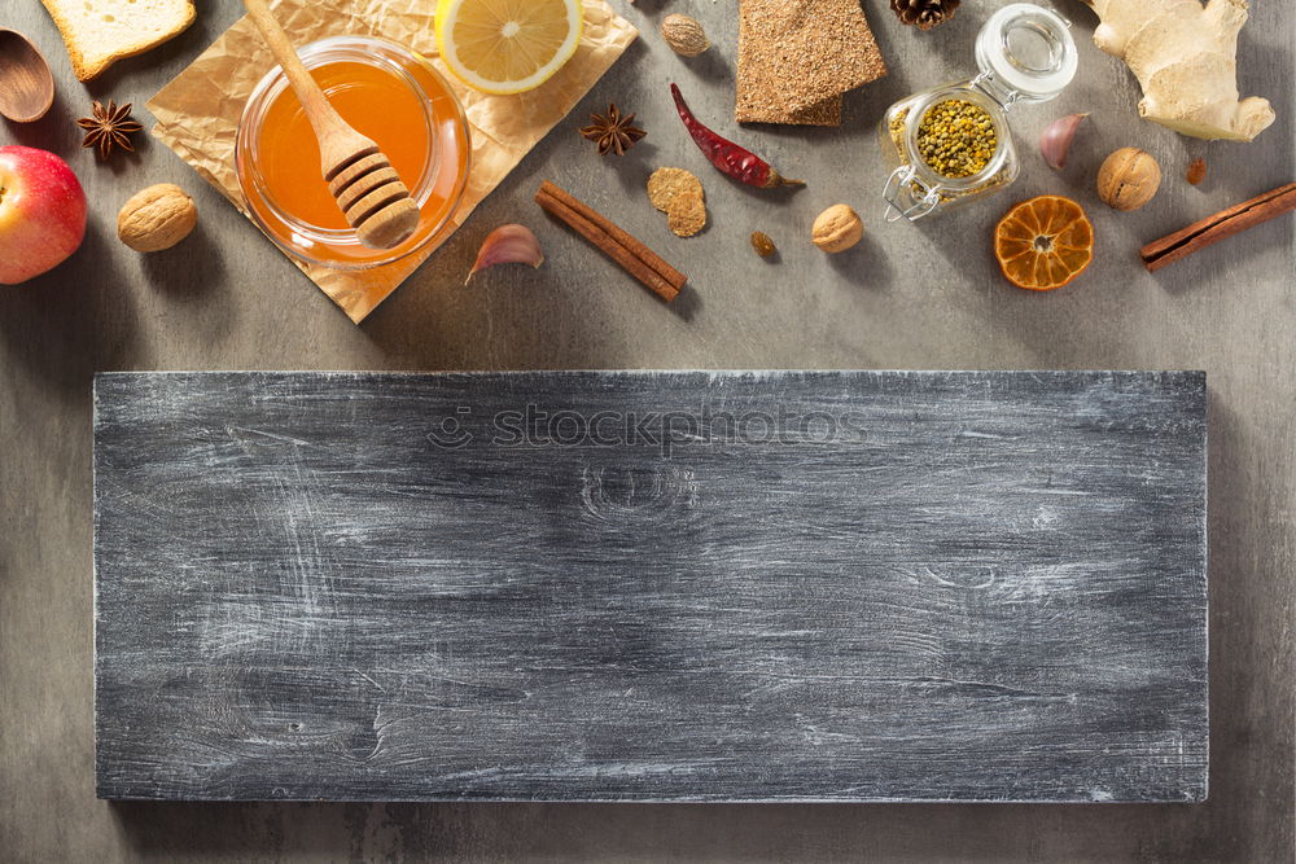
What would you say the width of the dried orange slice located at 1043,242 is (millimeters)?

46 mm

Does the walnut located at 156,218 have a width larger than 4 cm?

No

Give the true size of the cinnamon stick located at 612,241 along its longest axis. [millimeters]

80 mm

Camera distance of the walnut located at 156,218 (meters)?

0.535 m

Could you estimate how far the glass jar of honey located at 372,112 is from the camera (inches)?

19.9 in

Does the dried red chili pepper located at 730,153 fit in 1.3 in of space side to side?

Yes

